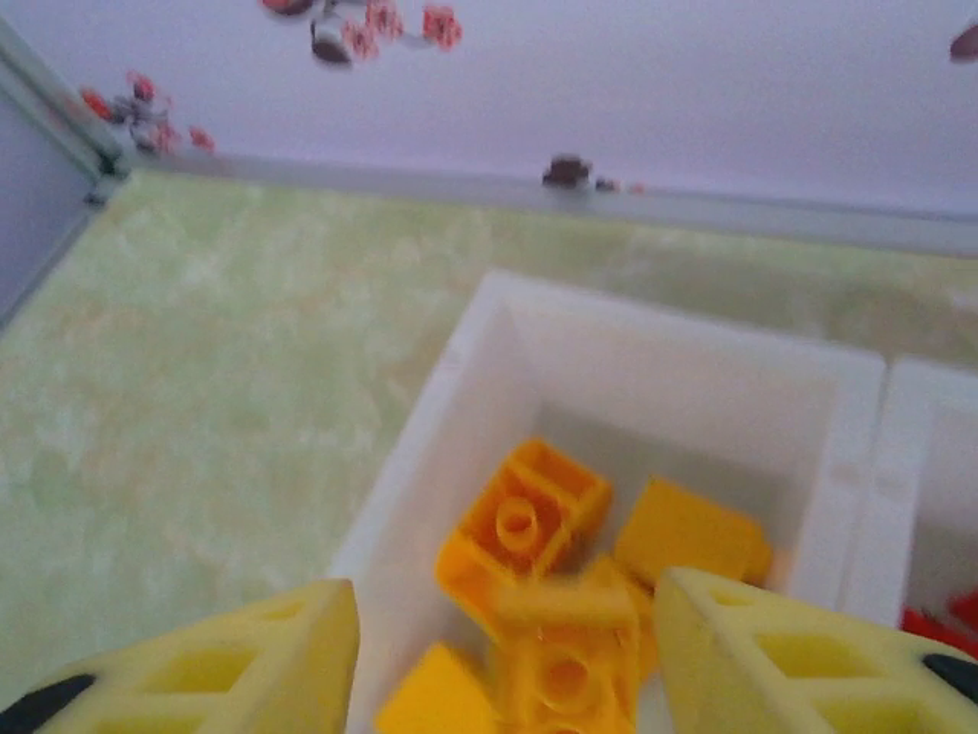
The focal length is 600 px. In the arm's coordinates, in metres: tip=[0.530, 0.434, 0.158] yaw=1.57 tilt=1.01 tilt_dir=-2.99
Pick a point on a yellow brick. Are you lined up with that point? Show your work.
Yellow brick: pixel (439, 699)
Spot straight below the gripper: (601, 675)
Offset right in the image ≈ -0.047 m
Offset up in the image ≈ -0.007 m
Image right, in the arm's axes = (cos(yaw), sin(yaw)) = (cos(1.57), sin(1.57)) = (0.001, 1.000)
Image up, in the arm's axes = (-sin(yaw), cos(yaw)) = (-1.000, 0.001)
Move = offset right * image right + offset up * image up = -0.047 * (0.001, 1.000) + (-0.007) * (-1.000, 0.001) = (0.007, -0.047) m
Goal = tip + move = (0.530, 0.434) + (0.007, -0.047) = (0.537, 0.387) m
Length of the move = sqrt(0.007^2 + (-0.047)^2) = 0.048 m
Lined up (within 0.02 m)? 0.048 >= 0.02, so no
